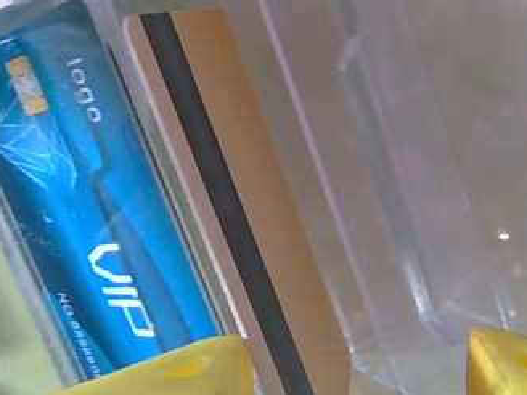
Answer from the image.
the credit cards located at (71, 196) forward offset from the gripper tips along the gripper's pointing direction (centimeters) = 3
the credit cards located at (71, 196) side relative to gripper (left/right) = left
